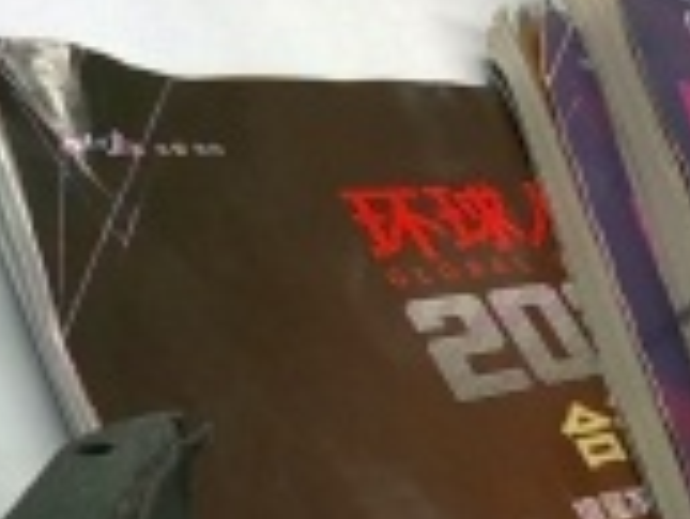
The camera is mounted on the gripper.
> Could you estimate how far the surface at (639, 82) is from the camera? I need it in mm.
272
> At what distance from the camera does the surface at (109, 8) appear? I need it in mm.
247
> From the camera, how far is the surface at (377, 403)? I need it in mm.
195
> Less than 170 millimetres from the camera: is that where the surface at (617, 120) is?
nope
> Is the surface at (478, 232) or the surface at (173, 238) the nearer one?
surface at (173, 238)
